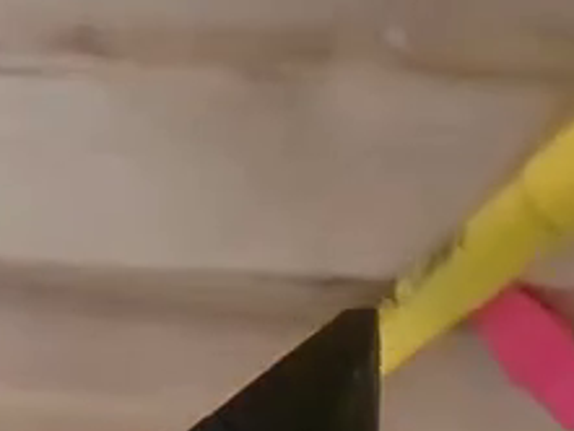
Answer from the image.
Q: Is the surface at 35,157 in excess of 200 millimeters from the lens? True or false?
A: false
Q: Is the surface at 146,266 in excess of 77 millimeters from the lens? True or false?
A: true
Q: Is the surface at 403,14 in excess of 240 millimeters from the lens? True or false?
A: false
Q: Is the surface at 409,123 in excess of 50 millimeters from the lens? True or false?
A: true
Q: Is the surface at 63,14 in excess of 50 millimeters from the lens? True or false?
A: true
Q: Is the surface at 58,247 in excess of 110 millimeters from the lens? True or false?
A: true
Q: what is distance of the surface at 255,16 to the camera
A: approx. 102 millimeters
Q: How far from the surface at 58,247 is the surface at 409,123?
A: approx. 66 millimeters
